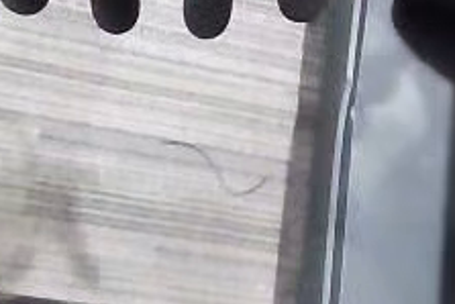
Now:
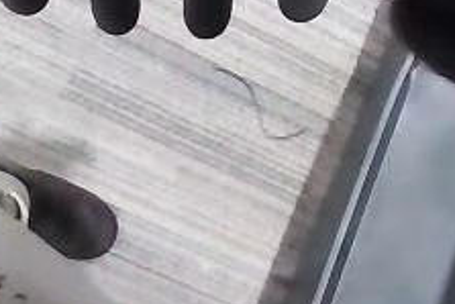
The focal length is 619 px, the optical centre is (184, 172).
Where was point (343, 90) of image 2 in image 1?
[292, 129]
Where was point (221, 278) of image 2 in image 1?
out of view
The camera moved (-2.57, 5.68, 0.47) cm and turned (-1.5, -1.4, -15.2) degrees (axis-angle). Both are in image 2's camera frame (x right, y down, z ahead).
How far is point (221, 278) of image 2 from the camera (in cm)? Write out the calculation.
Same point in image 1: out of view, so can't triangulate
Estimated depth ~ 61.4 cm
